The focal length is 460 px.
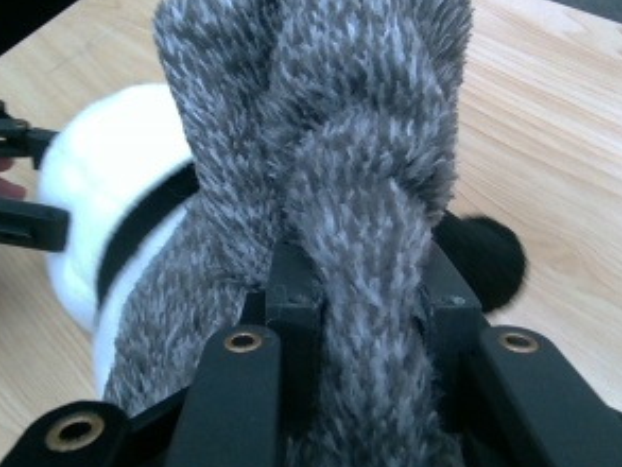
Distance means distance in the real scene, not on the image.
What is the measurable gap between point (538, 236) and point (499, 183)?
41 millimetres

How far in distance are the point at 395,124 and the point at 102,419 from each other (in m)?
0.065

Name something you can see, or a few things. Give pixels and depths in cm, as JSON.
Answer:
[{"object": "cloth", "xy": [344, 200], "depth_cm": 8.1}]

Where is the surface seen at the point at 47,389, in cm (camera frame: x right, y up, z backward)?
(-15.6, -9.2, -27.1)

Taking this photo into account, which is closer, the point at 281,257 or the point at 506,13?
the point at 281,257

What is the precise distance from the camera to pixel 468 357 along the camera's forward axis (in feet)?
0.234

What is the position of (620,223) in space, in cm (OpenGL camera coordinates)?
(17.4, 0.5, -25.6)

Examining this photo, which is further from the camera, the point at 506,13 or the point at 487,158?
the point at 506,13

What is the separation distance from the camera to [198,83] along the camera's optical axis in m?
0.100

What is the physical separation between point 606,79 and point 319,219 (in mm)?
315

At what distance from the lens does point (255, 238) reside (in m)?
0.104

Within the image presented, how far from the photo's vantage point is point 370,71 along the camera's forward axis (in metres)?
0.083

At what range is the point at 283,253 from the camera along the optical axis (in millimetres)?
92

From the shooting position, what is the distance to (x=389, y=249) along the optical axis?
0.077 m

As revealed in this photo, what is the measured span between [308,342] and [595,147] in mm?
283

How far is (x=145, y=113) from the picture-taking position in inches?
8.46

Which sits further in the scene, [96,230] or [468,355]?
[96,230]

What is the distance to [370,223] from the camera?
0.078 meters
